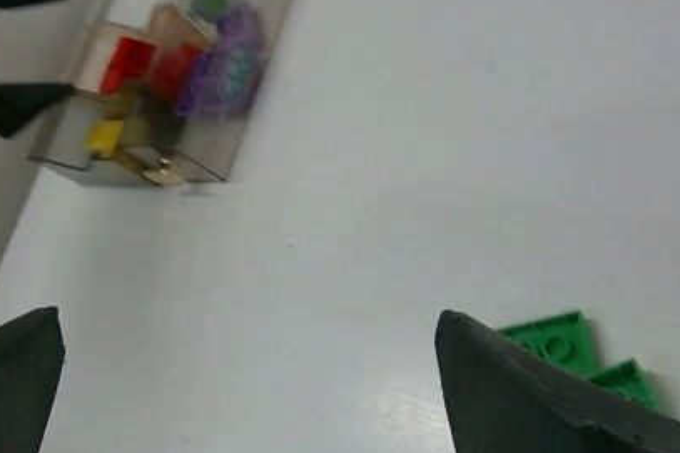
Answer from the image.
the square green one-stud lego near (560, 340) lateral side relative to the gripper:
right
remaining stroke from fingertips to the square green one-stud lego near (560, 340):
9 centimeters
